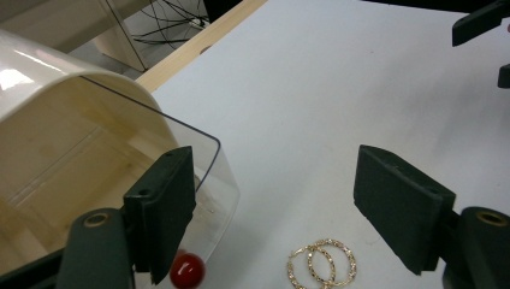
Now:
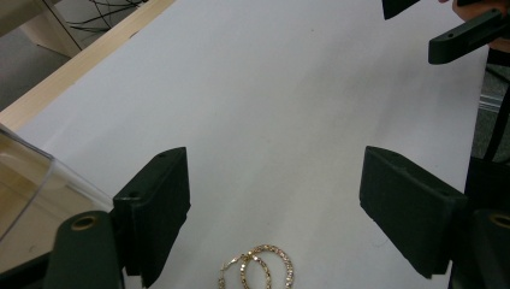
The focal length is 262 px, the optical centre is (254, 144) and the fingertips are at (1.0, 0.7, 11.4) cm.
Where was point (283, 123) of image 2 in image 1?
[344, 134]
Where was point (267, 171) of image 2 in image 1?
[330, 176]
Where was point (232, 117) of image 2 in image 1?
[296, 127]
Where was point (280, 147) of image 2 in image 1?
[342, 156]
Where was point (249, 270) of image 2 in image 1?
[315, 260]
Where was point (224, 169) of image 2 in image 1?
[290, 171]
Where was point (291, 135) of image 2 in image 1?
[352, 146]
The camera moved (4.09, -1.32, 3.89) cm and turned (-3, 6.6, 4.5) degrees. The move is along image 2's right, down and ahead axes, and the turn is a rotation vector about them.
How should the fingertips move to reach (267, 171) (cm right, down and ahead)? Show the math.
Same point in image 1: (330, 176)
Lens distortion: small
Corrected for the turn = (330, 176) rotated by (3, -6.6, -4.5) degrees = (300, 157)
Shift in x = 300 − 267 = 33 px
Pixels from centre = 300 − 254 = 46 px
Depth = (focal length × move right − pixels from centre × move ahead) / shift = (262 × 4.09 − 46 × 3.89) / 33 = (1071.58 − 178.94) / 33 = 892.64 / 33 = 27.0 cm
Right of the camera = (x − centre x) × depth / focal length = (267 − 254) × 27.0 / 262 = 1.3 cm
Down from the camera = (y − centre y) × depth / focal length = (171 − 144) × 27.0 / 262 = 2.8 cm
Offset = (right, down, depth) − fingertips = (1.3, 2.8, 27.0) − (1.0, 0.7, 11.4) = (0.3, 2.1, 15.6) cm
Between the fingers? no
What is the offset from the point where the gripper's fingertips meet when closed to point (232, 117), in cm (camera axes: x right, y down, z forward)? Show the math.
Same point in image 1: (296, 127)
Lens distortion: small
Corrected for the turn = (296, 127) rotated by (3, -6.6, -4.5) degrees = (264, 111)
Shift in x = 264 − 232 = 32 px
Pixels from centre = 264 − 254 = 10 px
Depth = (focal length × move right − pixels from centre × move ahead) / shift = (262 × 4.09 − 10 × 3.89) / 32 = (1071.58 − 38.9) / 32 = 1032.68 / 32 = 32.3 cm
Right of the camera = (x − centre x) × depth / focal length = (232 − 254) × 32.3 / 262 = -2.7 cm
Down from the camera = (y − centre y) × depth / focal length = (117 − 144) × 32.3 / 262 = -3.3 cm
Offset = (right, down, depth) − fingertips = (-2.7, -3.3, 32.3) − (1.0, 0.7, 11.4) = (-3.7, -4.0, 20.9) cm
Between the fingers? no
